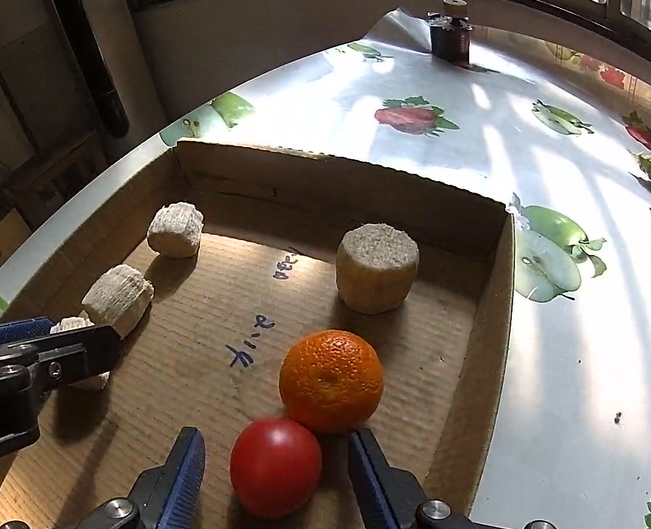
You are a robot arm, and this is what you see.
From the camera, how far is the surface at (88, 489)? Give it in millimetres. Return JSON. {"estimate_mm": 108}
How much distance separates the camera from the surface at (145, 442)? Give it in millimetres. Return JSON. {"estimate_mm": 124}
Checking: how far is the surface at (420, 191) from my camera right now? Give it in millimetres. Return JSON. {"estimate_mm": 179}
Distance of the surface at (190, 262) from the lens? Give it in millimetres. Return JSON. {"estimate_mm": 193}
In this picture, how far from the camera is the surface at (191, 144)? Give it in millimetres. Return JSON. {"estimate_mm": 218}
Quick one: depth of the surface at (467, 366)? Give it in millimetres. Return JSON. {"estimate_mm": 143}
